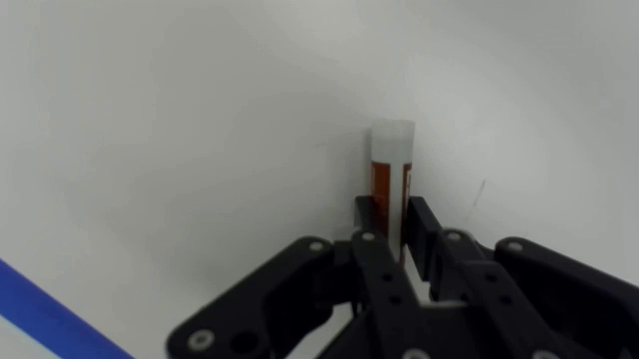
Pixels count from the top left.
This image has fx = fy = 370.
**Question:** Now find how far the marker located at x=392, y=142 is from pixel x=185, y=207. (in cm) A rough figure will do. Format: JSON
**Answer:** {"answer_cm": 10}

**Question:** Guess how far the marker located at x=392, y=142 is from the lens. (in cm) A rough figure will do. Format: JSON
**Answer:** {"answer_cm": 16}

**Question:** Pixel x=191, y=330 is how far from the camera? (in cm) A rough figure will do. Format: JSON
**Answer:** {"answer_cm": 8}

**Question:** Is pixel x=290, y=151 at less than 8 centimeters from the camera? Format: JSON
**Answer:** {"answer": false}

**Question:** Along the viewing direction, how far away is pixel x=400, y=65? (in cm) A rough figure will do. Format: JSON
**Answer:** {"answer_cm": 17}

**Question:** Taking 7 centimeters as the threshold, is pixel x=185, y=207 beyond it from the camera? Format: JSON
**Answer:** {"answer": true}

